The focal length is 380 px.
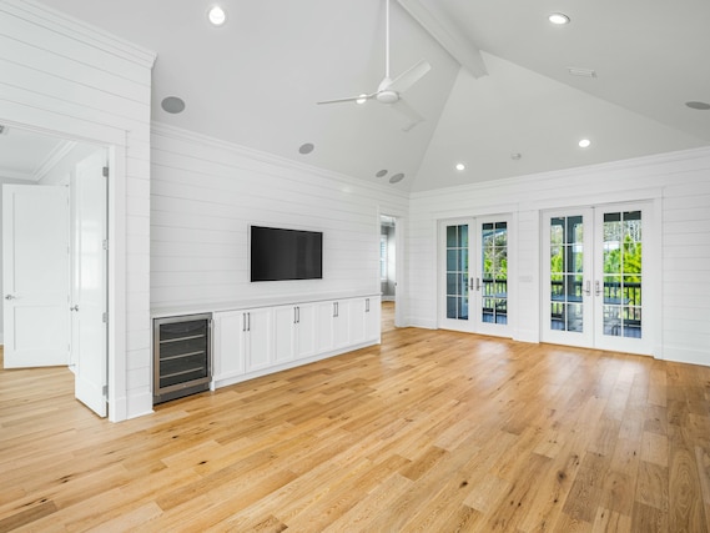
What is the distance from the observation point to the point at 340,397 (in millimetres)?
3912

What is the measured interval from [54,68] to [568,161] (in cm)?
648

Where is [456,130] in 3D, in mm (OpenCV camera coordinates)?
(1637, -2206, 6236)

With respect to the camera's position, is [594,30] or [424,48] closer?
[594,30]

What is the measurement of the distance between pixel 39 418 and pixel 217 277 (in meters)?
2.10

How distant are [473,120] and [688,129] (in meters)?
2.62

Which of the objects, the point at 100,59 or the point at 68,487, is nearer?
the point at 68,487

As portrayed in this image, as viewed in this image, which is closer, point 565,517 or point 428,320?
point 565,517

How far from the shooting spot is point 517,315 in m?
6.69

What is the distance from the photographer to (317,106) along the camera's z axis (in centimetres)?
471

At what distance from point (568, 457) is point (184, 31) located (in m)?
4.57

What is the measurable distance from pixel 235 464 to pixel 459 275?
5880 millimetres

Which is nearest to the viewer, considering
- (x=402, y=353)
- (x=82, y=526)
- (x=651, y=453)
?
(x=82, y=526)

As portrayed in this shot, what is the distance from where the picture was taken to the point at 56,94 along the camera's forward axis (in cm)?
287

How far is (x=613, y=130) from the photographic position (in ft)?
17.4

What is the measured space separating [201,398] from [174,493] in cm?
163

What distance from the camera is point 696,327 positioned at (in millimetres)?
5174

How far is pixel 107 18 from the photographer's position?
2.98 m

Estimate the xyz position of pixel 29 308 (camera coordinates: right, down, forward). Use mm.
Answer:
(-4150, 540, 4817)

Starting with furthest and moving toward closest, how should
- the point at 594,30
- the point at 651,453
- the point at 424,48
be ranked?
the point at 424,48 → the point at 594,30 → the point at 651,453

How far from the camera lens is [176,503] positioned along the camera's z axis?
217 cm

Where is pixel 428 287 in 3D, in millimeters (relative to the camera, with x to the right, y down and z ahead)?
(1499, 432, 7836)

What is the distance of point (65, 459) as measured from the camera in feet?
8.65
